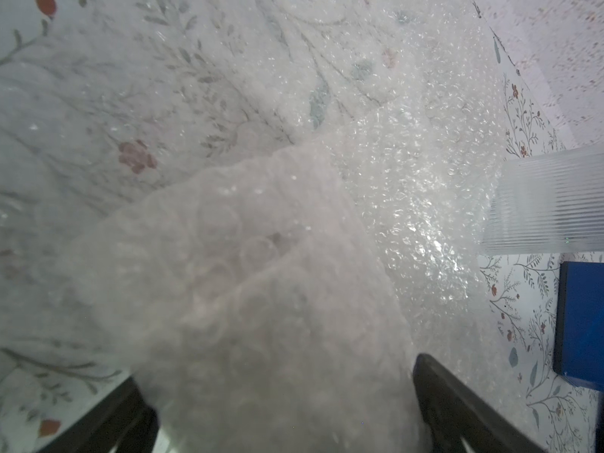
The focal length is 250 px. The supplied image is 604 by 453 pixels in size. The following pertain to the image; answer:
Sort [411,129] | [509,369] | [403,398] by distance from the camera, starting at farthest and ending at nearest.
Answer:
[509,369] → [411,129] → [403,398]

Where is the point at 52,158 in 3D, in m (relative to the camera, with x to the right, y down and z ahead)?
(-0.096, -0.025, 0.095)

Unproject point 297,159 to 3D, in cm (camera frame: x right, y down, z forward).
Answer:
(-0.3, -3.7, 14.8)

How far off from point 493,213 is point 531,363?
17.7cm

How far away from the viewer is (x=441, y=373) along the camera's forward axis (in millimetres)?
82

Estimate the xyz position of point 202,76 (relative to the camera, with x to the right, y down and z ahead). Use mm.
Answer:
(-49, -70, 124)

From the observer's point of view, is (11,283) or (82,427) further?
(11,283)

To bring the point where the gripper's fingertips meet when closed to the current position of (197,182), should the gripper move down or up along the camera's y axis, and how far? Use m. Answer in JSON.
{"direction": "up", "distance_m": 0.069}

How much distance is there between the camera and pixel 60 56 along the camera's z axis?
9.9cm

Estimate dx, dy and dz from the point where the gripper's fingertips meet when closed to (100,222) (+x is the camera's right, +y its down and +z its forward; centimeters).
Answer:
(-8.0, -5.1, 0.5)

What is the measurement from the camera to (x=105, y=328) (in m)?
0.099

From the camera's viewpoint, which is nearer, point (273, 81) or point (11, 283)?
point (11, 283)

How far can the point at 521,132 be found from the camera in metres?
0.292

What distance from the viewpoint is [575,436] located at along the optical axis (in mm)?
328

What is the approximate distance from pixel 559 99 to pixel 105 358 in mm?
559

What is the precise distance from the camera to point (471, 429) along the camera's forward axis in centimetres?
6.6

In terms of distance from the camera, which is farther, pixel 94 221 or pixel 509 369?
pixel 509 369

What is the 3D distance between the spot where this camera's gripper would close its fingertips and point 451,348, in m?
0.164

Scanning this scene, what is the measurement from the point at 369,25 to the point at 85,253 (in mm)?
217

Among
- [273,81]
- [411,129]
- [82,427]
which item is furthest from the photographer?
[411,129]

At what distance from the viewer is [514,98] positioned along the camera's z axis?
292mm

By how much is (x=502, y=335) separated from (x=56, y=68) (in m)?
0.372

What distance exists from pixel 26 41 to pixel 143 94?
0.040m

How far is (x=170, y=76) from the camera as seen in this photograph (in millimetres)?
117

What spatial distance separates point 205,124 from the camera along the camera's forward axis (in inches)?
4.86

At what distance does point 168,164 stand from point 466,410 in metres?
0.136

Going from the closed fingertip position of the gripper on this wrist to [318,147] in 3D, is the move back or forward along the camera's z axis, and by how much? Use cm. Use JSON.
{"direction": "forward", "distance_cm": 6.1}
